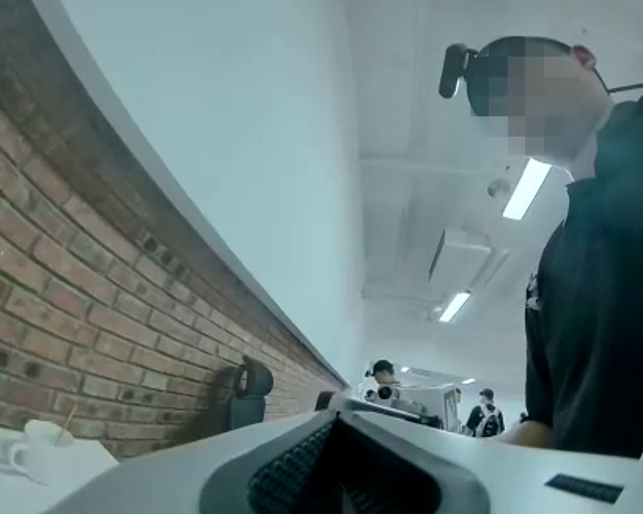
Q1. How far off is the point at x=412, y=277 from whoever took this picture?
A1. 3.51 m

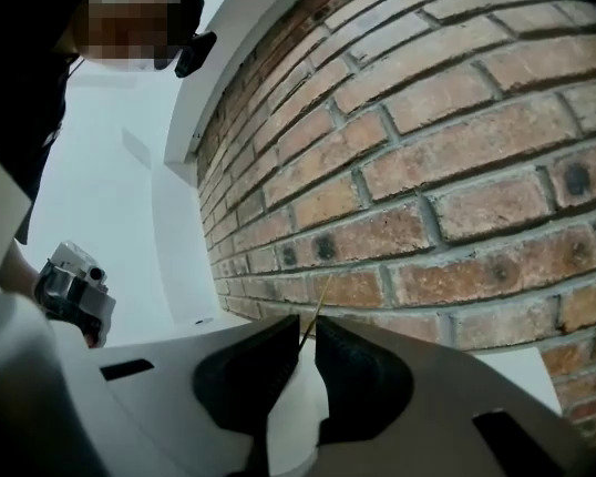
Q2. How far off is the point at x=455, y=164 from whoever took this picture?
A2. 0.11 m

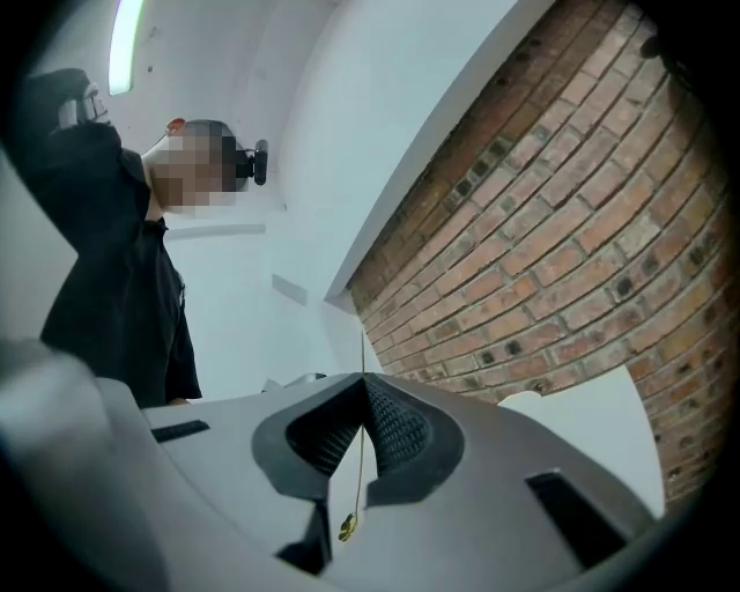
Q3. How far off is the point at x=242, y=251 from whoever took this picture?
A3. 0.99 m

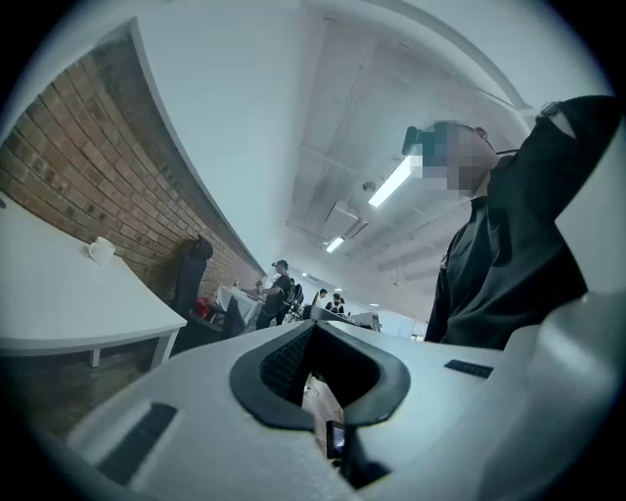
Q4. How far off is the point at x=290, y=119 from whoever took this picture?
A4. 1.37 m

